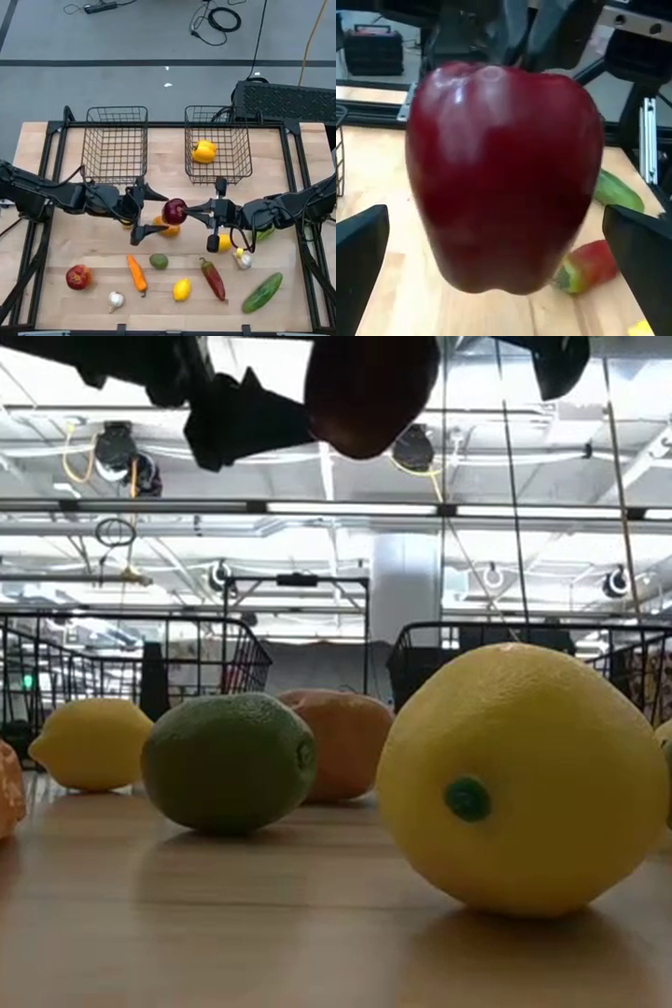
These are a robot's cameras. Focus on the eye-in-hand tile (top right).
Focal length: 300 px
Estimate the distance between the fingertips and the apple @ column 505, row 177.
3.0 centimeters from the fingertips.
